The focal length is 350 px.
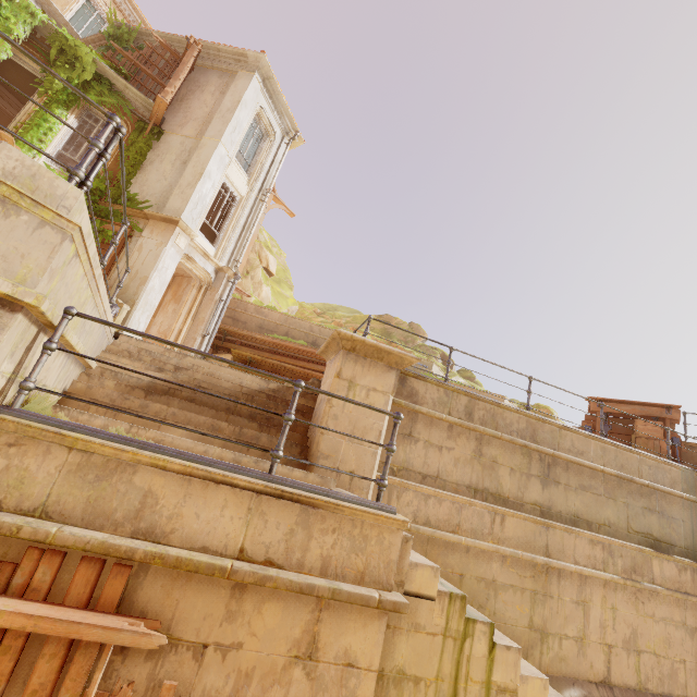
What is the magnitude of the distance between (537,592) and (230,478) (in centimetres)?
670

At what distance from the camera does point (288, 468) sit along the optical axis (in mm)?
5367

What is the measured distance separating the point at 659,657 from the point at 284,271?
28.6m

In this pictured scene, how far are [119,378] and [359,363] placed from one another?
4190 millimetres

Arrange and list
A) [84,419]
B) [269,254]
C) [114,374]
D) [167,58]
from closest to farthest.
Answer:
[84,419]
[114,374]
[167,58]
[269,254]

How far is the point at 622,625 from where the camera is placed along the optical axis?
689cm

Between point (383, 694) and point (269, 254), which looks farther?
point (269, 254)

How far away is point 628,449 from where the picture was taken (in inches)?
327

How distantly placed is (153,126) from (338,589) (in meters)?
16.2

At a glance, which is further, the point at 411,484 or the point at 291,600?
the point at 411,484

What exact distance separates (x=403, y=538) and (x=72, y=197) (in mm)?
4329

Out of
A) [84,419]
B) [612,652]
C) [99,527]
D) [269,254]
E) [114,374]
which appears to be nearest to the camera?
[99,527]

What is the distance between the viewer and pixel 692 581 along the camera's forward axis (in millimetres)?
7648

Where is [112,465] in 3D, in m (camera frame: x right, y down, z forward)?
(-1.99, 0.99, 2.94)

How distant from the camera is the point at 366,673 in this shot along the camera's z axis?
3.08 meters

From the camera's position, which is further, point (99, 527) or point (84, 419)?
point (84, 419)

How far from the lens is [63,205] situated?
288cm

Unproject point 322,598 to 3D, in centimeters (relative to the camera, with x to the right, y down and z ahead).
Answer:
(-22, 218, 304)

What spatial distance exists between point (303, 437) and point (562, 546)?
564 centimetres

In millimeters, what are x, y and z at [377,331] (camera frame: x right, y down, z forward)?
(2439, -1427, 29453)

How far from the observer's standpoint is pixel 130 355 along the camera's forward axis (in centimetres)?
698

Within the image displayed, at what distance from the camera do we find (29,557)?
2.63m

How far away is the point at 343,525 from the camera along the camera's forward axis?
3340mm
